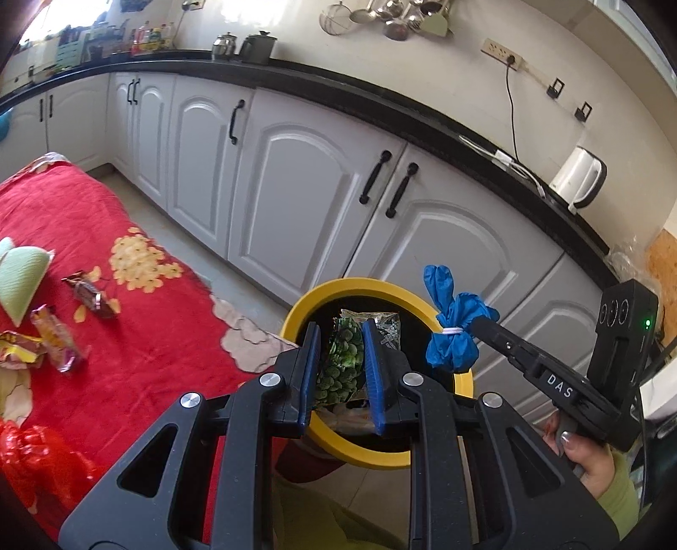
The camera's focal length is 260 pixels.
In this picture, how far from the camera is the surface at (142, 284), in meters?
About 0.187 metres
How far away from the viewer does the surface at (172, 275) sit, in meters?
About 0.208 metres
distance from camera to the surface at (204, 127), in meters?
About 0.620 metres
